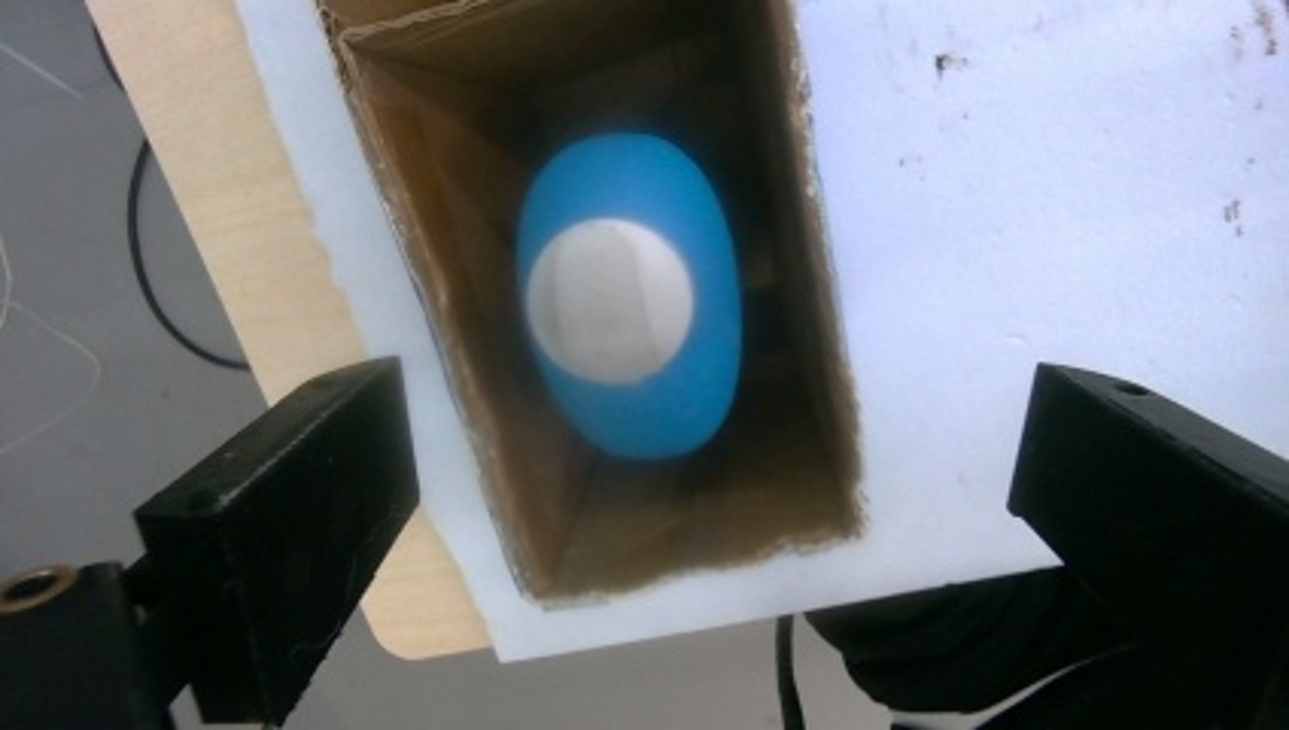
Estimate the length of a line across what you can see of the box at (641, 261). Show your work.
True size ≈ 9.7 cm
Endpoints: (425, 306), (821, 224)
Size in pixels = √((821 − 425)² + (306 − 224)²) = 404 px
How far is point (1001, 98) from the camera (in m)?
0.283
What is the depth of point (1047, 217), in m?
0.294
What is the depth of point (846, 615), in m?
0.464
